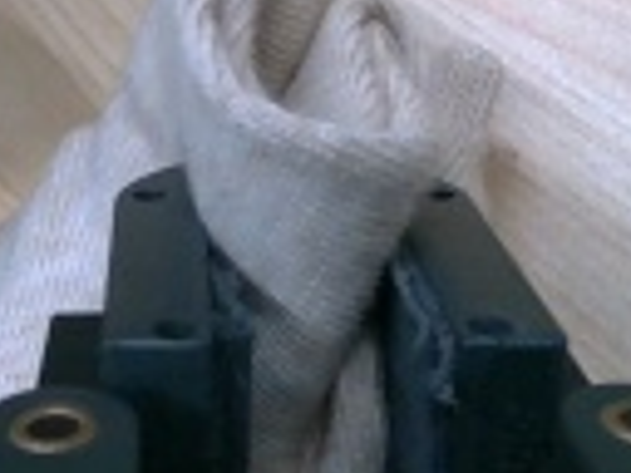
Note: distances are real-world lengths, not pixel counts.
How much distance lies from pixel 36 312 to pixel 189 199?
18 millimetres

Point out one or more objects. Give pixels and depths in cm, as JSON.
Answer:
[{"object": "cream knitted cloth", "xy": [283, 140], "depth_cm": 8.3}]

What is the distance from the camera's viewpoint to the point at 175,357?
0.069 m

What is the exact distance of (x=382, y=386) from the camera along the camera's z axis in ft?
0.295

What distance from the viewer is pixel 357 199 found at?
0.084 m

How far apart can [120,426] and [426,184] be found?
0.034m

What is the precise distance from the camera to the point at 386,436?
0.291 feet

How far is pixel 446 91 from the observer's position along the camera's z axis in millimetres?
98

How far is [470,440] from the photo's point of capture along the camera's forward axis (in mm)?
73

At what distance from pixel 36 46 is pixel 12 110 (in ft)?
0.036

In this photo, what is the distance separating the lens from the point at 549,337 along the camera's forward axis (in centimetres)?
7.2

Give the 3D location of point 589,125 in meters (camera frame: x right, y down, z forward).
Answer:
(0.031, -0.013, 0.126)

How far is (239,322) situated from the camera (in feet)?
0.261

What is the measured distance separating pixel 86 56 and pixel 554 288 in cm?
7.5

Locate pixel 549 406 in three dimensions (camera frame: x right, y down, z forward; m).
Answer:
(0.015, 0.011, 0.073)
